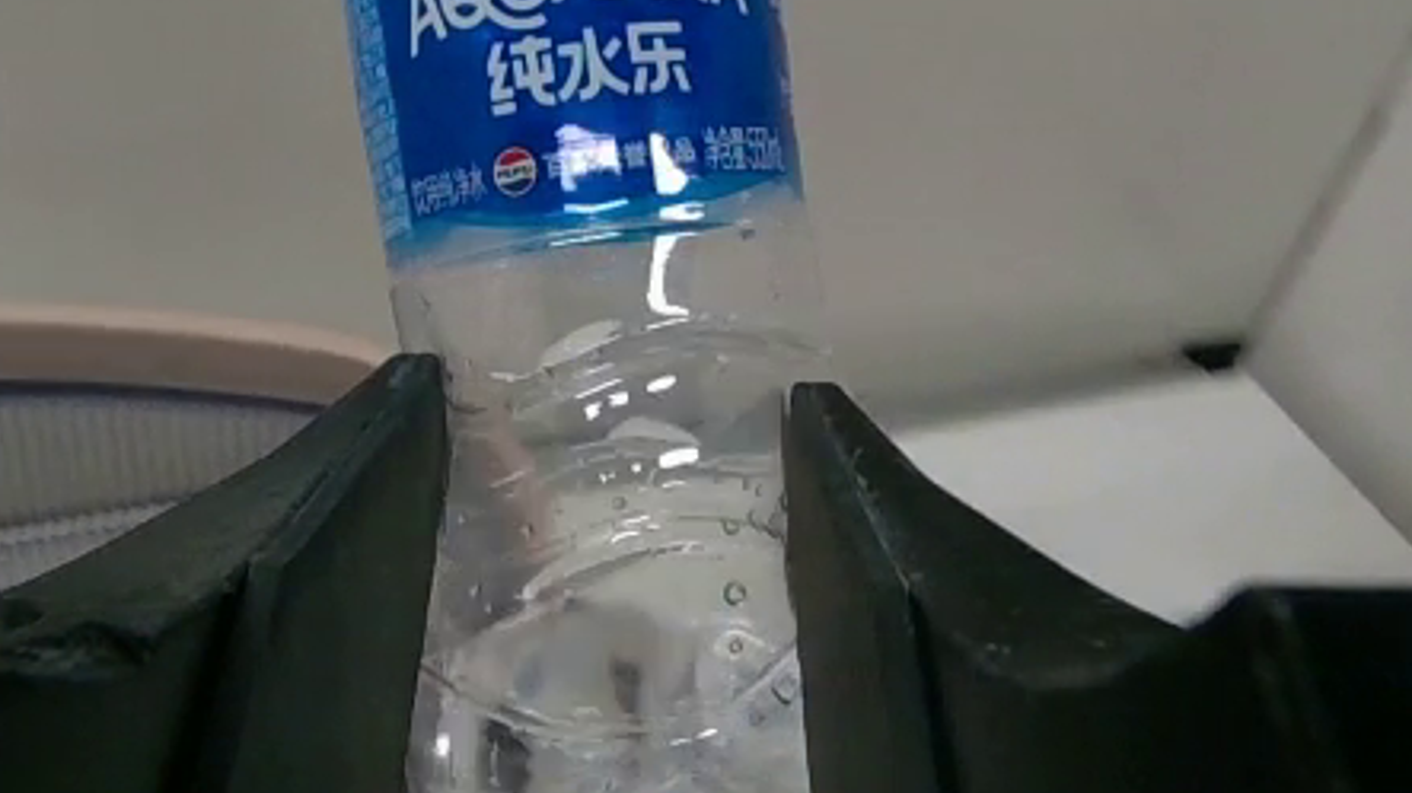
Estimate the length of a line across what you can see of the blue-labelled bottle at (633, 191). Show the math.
Real size ~ 5.1 cm
Edges: (379, 216), (798, 176)
Apparent size = sqrt((798 - 379)**2 + (216 - 176)**2) = 421 px
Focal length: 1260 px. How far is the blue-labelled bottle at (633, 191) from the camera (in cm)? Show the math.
Distance = focal length * real size / apparent size = 1260 * 5.1 / 421 = 15.3 cm
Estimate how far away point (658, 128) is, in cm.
14.3
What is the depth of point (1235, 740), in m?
0.04
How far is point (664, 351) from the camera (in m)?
0.15
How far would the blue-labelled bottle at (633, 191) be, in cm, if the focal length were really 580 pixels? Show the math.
Distance = focal length * real size / apparent size = 580 * 5.1 / 421 = 7.0 cm
